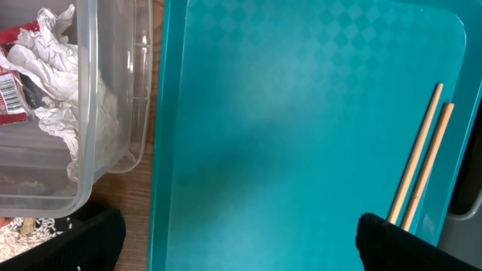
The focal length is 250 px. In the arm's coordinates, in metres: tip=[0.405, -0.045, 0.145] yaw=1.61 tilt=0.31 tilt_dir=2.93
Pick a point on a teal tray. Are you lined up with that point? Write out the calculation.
Teal tray: at (300, 78)
Where the gripper would land: (229, 146)
Error right in the image ≈ 0.068 m
Error up in the image ≈ 0.066 m
Image right, in the arm's axes = (cos(yaw), sin(yaw)) = (cos(1.61), sin(1.61)) = (-0.039, 0.999)
Image up, in the arm's axes = (-sin(yaw), cos(yaw)) = (-0.999, -0.039)
Move = error right × image right + error up × image up = 0.068 × (-0.039, 0.999) + 0.066 × (-0.999, -0.039) = (-0.069, 0.065) m
Target = tip + move = (0.405, -0.045) + (-0.069, 0.065) = (0.336, 0.020) m
Distance to move = √((-0.069)² + 0.065²) = 0.095 m
Lined up (within 0.02 m)? 0.095 ≥ 0.02, so no
